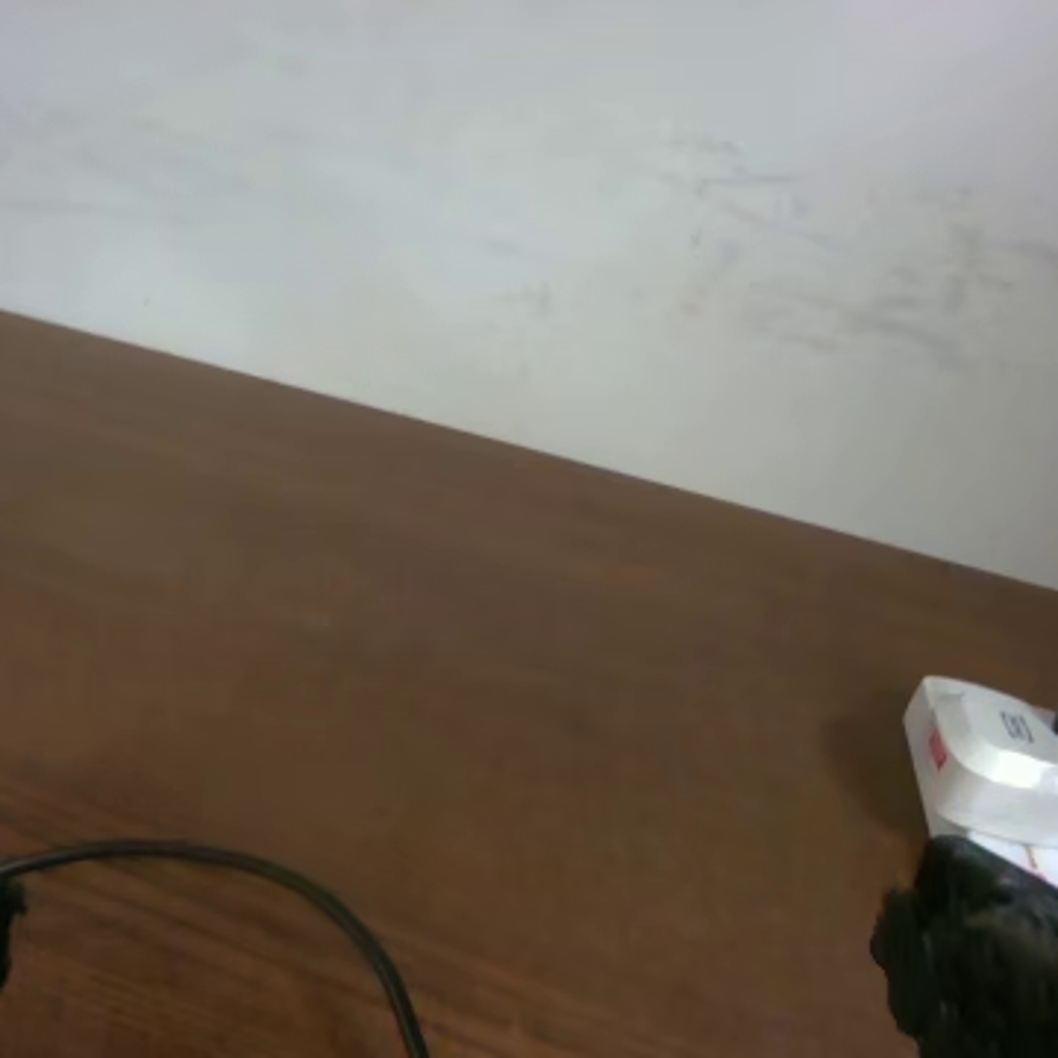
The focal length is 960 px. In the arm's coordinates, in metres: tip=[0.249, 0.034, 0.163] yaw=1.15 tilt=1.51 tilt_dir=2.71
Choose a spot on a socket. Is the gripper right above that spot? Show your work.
Socket: at (1027, 771)
Where the gripper would land: below the picture
Error right in the picture ≈ 0.221 m
Error up in the picture ≈ 0.187 m
Picture right, in the arm's axes = (cos(yaw), sin(yaw)) = (cos(1.15), sin(1.15)) = (0.408, 0.913)
Picture up, in the arm's axes = (-sin(yaw), cos(yaw)) = (-0.913, 0.408)
Move = error right × picture right + error up × picture up = 0.221 × (0.408, 0.913) + 0.187 × (-0.913, 0.408) = (-0.081, 0.278) m
Goal = tip + move = (0.249, 0.034) + (-0.081, 0.278) = (0.168, 0.312) m
Length of the move = √((-0.081)² + 0.278²) = 0.290 m
Lined up (within 0.02 m)? 0.290 ≥ 0.02, so no
